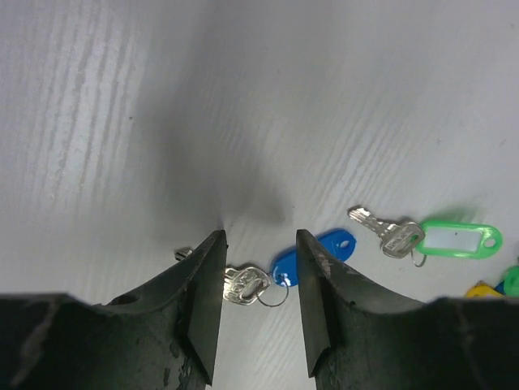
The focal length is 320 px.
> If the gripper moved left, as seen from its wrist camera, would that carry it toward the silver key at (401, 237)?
No
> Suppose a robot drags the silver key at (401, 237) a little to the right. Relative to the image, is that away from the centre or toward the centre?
Away from the centre
